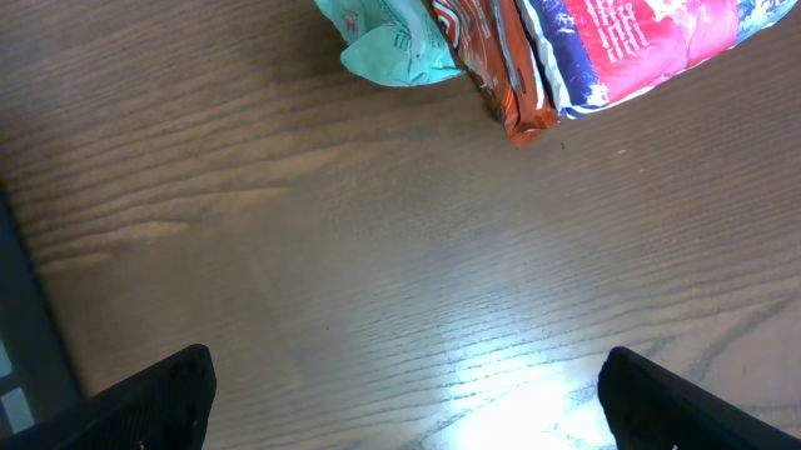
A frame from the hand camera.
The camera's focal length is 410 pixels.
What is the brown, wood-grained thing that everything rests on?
It is a wooden tabletop.
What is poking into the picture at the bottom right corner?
A black gripper finger.
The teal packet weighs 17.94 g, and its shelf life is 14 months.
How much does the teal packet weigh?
17.94 g
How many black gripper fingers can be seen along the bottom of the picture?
There are two black gripper fingers.
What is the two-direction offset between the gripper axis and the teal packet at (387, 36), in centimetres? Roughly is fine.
Left: 1 cm; up: 7 cm
